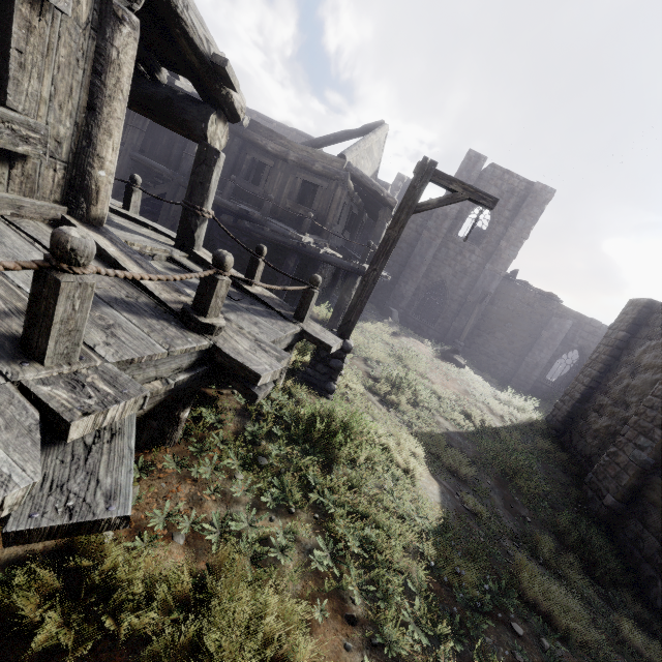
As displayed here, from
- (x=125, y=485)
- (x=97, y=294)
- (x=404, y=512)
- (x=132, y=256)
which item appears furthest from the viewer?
(x=404, y=512)

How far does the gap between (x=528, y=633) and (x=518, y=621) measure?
0.12m

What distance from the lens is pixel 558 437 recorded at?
41.3 feet

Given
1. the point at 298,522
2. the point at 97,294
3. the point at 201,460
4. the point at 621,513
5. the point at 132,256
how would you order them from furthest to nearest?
the point at 621,513, the point at 132,256, the point at 201,460, the point at 298,522, the point at 97,294

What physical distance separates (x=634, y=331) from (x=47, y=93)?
16019mm

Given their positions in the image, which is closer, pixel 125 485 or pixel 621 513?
pixel 125 485

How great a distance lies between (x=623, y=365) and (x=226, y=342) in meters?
13.7

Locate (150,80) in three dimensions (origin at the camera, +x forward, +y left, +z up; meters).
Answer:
(5.68, 3.10, 4.30)

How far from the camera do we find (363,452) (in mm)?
5188

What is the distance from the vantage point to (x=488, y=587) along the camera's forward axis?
3.76 m

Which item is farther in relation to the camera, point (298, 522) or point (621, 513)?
point (621, 513)

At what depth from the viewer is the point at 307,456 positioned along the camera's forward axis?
13.5 feet

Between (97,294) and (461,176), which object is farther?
(461,176)

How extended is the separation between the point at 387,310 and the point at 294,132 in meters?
22.8

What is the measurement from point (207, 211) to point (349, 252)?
33.7ft

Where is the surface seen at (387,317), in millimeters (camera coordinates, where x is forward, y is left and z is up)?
(20016, -3409, 844)

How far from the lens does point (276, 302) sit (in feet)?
18.4

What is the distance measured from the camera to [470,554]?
4.37 metres

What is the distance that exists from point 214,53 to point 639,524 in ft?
40.0

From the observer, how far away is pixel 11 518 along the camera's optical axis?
1.49 meters

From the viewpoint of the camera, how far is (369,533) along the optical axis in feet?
11.8

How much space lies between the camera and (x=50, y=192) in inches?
137

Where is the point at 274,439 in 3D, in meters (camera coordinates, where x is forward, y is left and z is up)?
(4.53, 0.77, -1.48)
